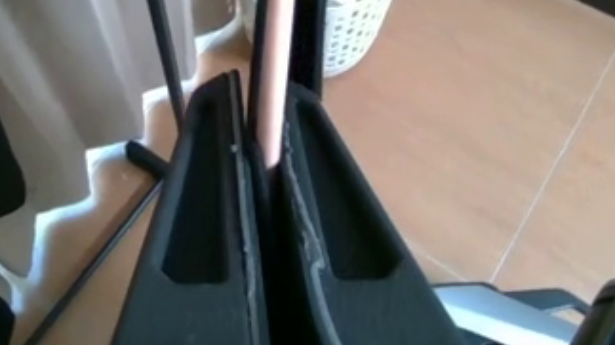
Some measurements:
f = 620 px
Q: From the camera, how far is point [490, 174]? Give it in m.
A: 1.48 m
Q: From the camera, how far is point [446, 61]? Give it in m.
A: 1.59 m
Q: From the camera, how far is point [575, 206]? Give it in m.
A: 1.46 m
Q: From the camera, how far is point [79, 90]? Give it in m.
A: 1.11 m
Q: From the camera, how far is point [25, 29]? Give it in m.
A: 0.89 m
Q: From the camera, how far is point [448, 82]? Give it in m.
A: 1.57 m
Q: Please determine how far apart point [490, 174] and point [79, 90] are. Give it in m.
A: 0.92 m
